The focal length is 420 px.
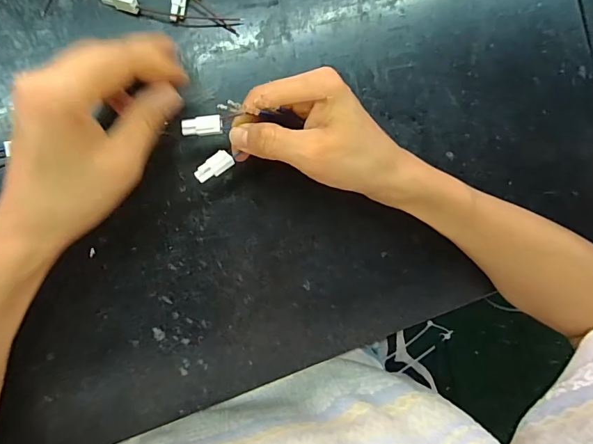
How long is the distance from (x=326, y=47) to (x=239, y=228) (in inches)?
5.88

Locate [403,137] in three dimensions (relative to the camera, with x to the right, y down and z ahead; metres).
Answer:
(0.083, -0.066, 0.324)

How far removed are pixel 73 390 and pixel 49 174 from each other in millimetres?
184

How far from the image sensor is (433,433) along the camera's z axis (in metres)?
0.282

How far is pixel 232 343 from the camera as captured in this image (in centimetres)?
31.9

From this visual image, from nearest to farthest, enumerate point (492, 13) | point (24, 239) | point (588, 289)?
point (24, 239) < point (588, 289) < point (492, 13)

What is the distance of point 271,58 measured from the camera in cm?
30.5

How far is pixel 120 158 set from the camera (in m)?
0.227

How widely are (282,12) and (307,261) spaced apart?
0.606ft

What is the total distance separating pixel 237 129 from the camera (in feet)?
0.846

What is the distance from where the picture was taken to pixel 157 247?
0.306 m

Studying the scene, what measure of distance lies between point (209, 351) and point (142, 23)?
0.241 m

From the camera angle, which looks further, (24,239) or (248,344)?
(248,344)

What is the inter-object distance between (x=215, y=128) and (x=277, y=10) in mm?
110

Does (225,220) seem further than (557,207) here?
No

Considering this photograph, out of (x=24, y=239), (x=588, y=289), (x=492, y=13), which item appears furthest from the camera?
(x=492, y=13)

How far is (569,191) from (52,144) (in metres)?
0.375

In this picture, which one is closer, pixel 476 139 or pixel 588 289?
pixel 588 289

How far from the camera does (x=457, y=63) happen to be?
12.72 inches

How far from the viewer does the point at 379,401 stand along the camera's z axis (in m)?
0.324

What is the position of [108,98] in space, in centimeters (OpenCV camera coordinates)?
(-9.8, -6.4, 21.8)

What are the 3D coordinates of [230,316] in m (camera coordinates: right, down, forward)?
(-0.049, 0.071, 0.316)

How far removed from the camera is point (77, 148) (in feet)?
0.688
